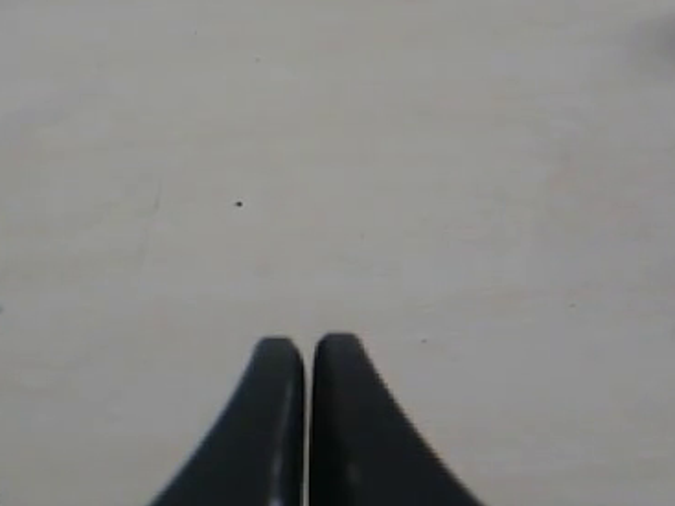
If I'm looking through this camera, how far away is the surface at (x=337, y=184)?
Around 43.4 cm.
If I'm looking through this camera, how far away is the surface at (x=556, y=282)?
Around 37.6 cm.
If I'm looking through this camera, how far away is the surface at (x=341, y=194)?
Around 42.9 cm.
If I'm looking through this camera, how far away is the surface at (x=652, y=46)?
Around 50.7 cm.
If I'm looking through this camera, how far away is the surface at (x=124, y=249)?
Around 41.0 cm.
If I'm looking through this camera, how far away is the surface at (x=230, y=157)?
Around 45.7 cm.
